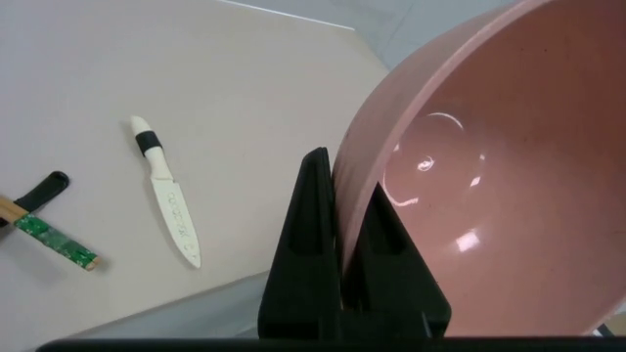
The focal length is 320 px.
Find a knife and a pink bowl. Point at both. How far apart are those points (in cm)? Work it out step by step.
Knife: pixel (170, 199), depth ≈ 34.6 cm
Pink bowl: pixel (485, 135), depth ≈ 15.9 cm
Offset across the image ≈ 24.4 cm
Depth offset = 34.6 - 15.9 = 18.7 cm
Straight-line distance = √(offset across the image² + depth offset²) = √(24.4² + 18.7²) = 30.7 cm
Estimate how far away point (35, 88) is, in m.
0.376
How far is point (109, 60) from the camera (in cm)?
45.8
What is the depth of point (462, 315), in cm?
15.1
